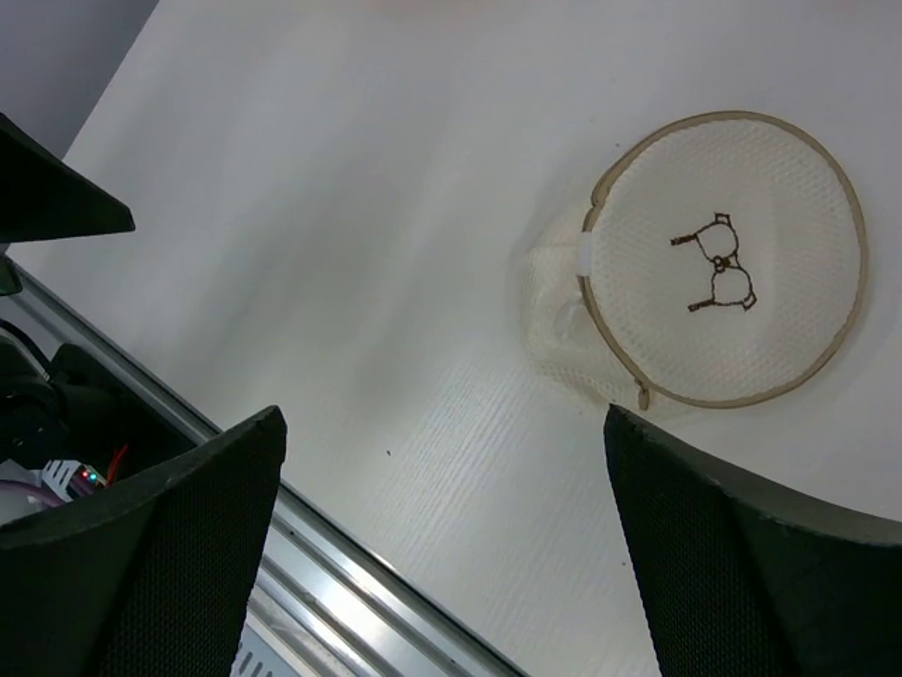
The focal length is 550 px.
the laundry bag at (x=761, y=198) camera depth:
304mm
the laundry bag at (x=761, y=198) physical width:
188mm
